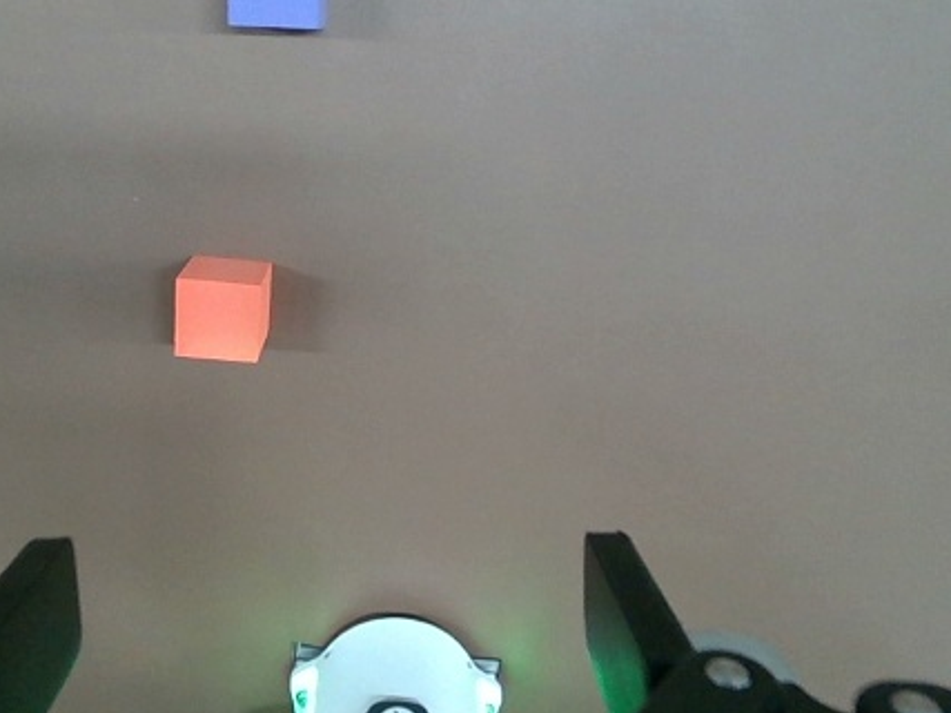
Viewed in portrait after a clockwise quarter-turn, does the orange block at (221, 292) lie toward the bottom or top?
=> top
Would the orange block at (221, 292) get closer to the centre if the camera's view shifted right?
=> no
